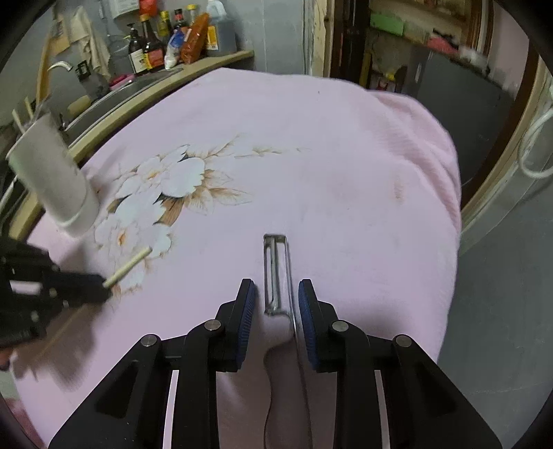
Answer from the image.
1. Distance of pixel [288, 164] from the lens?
Pixel [288, 164] sits about 18.7 centimetres away.
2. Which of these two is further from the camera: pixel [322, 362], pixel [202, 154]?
Probably pixel [202, 154].
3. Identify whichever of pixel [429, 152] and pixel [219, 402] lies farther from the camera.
Farther: pixel [429, 152]
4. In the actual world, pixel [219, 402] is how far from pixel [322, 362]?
I get 7.4 centimetres.
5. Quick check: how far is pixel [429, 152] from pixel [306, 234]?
Just about 16.5 centimetres.
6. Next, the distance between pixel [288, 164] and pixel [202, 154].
Roughly 9.1 centimetres.
